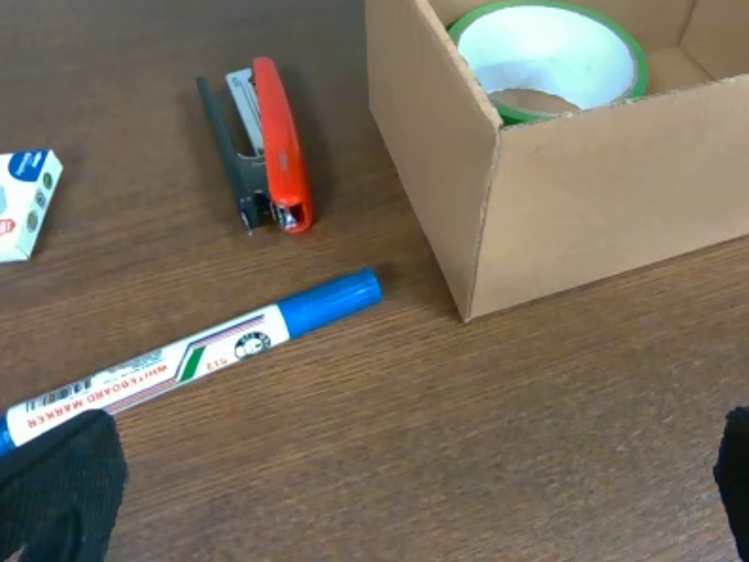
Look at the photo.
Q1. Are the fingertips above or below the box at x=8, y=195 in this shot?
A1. In the shot, the fingertips are below the box at x=8, y=195.

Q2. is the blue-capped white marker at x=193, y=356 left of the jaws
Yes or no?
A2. Yes.

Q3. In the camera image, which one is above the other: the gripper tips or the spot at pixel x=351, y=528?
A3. The gripper tips appear above the spot at pixel x=351, y=528 in the camera image.

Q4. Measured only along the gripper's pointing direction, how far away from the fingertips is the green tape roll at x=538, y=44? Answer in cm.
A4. 21.7 centimeters along the approach axis.

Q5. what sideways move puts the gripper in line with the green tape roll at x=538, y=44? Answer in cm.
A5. It's 5.0 centimeters right.

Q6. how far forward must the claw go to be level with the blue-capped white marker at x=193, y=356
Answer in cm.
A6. 10.1 centimeters more.

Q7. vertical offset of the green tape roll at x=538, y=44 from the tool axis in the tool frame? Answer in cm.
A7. Move 2.2 centimeters up.

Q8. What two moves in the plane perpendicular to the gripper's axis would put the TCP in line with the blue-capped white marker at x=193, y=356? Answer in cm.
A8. You'd move 8.2 centimeters left and 6.4 centimeters down.

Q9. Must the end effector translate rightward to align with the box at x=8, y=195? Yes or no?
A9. No.

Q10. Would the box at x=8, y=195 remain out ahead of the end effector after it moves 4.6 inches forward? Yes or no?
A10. Yes.

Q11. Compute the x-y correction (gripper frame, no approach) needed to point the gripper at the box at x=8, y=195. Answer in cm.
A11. Move the gripper 17.5 centimeters left and 3.0 centimeters down.

